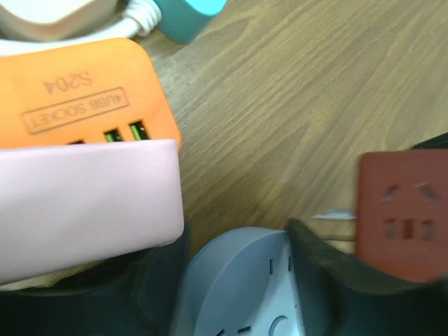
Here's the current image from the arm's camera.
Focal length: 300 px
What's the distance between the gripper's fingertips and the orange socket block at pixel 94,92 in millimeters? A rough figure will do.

83 mm

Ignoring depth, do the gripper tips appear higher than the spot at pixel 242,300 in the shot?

yes

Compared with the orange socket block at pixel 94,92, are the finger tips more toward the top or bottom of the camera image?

bottom

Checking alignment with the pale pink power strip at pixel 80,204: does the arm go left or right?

left

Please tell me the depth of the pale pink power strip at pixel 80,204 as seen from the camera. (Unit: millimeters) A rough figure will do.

65 mm

